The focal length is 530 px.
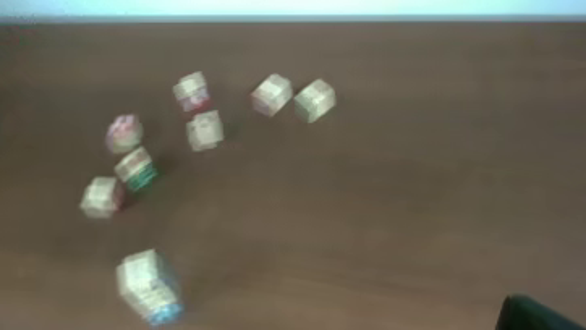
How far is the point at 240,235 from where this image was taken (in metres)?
0.60

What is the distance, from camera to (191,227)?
611 mm

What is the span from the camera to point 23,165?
0.69 metres

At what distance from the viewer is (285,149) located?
0.66 meters

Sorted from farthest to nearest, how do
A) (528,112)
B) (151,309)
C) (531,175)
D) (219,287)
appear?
(528,112)
(531,175)
(219,287)
(151,309)

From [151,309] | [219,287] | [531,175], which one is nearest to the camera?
[151,309]

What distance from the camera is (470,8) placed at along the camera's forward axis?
0.75 m

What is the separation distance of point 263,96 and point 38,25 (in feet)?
1.55

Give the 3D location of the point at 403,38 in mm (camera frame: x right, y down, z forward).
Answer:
(154, -179, 747)

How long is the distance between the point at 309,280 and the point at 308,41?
364 millimetres

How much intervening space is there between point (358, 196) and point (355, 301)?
0.12 m

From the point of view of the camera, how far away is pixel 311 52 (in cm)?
75.1

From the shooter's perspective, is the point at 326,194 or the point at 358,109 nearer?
the point at 326,194

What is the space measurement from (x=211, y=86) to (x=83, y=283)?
31.5 centimetres

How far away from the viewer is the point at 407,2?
0.76 m

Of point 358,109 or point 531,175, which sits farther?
point 358,109

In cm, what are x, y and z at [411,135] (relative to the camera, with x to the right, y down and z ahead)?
(14.2, -3.7, 65.4)

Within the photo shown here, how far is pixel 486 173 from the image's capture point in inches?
24.14

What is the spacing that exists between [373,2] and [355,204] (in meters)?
0.33

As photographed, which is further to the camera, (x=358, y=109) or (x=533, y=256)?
(x=358, y=109)

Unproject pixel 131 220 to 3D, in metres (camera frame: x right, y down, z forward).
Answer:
(-0.195, 0.067, 0.623)

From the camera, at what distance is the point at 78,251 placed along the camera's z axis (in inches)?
23.85

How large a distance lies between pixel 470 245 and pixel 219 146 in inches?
12.38
